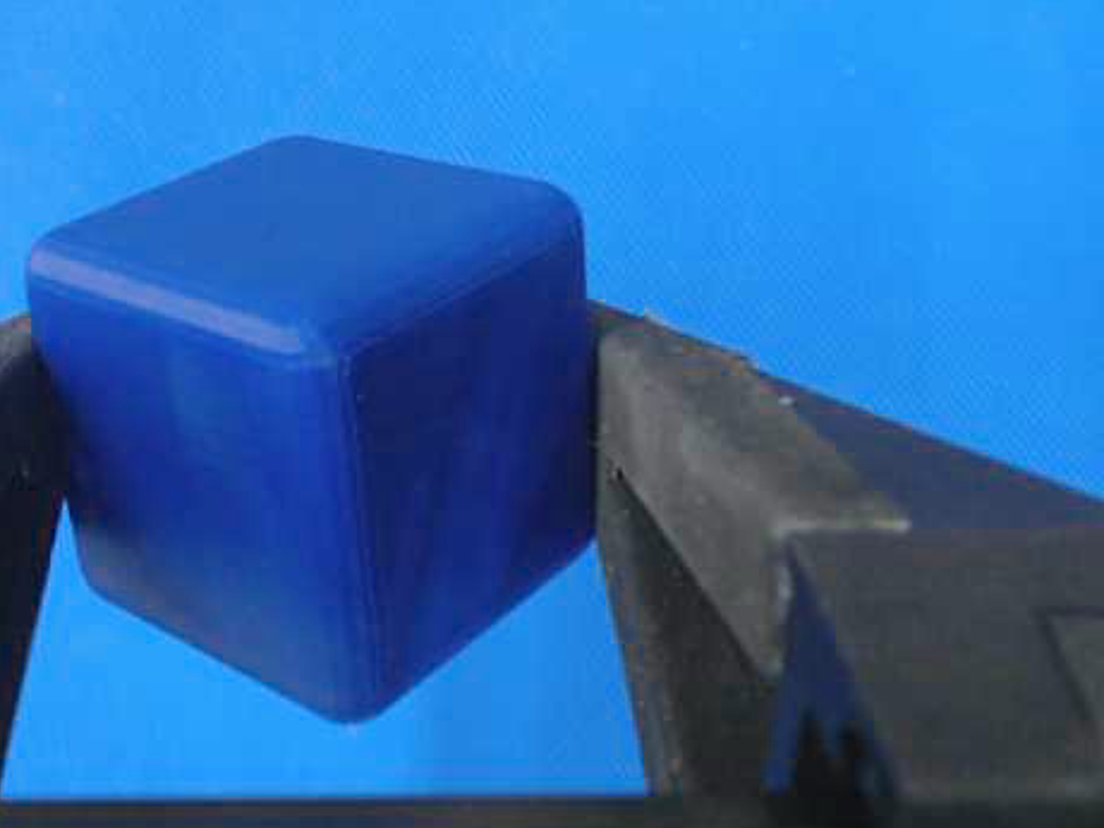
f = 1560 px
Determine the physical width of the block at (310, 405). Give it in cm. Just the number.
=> 4.5
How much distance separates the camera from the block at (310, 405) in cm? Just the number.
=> 10.9
